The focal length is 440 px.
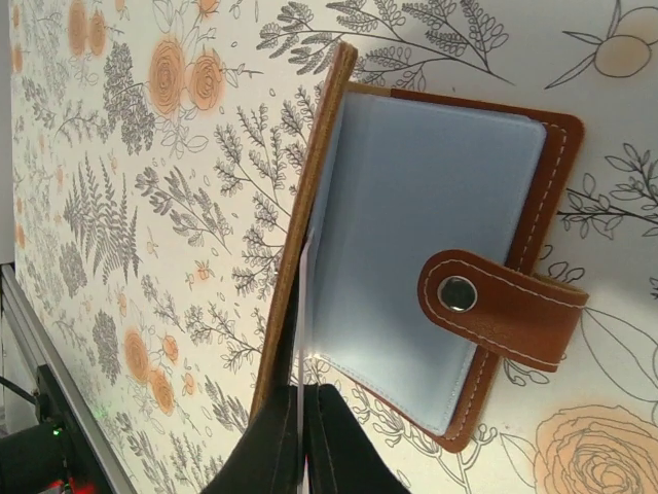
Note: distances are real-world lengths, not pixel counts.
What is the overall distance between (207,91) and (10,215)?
0.532m

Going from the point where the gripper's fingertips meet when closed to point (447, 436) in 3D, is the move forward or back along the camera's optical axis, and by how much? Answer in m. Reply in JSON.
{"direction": "forward", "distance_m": 0.043}

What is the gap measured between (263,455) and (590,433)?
0.098 m

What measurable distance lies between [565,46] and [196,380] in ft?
0.778

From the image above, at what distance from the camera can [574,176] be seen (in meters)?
0.115

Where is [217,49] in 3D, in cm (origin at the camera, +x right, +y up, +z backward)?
(-5.4, 9.4, -20.9)

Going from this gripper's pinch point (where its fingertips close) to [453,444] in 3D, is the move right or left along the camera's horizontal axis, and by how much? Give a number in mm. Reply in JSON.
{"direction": "right", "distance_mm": 43}

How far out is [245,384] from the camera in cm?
22.3

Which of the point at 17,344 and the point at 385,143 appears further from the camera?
the point at 17,344

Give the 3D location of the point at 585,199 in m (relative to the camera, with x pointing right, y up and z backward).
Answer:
(0.064, 0.012, -0.114)

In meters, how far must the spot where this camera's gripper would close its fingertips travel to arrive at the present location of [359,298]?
0.055

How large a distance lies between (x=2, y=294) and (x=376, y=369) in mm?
691

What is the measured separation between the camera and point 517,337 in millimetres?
110

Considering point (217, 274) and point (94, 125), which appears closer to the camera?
point (217, 274)

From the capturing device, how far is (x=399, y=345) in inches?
5.49

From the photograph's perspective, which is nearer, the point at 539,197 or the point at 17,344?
the point at 539,197

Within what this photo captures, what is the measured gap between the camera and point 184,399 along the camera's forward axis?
0.887 feet

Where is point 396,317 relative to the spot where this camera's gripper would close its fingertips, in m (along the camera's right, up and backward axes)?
(0.025, 0.013, -0.044)

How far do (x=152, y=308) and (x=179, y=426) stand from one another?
3.10 inches

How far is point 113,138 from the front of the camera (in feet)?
0.982

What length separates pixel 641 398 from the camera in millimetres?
110

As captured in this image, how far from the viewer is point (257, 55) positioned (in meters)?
0.189

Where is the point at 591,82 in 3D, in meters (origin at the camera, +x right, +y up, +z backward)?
(0.063, 0.039, -0.110)

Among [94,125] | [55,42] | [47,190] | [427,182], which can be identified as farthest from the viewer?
[47,190]

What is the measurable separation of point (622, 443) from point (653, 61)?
0.091 meters

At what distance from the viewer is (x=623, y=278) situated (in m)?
0.110

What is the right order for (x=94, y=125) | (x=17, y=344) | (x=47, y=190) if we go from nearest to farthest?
(x=94, y=125) < (x=47, y=190) < (x=17, y=344)
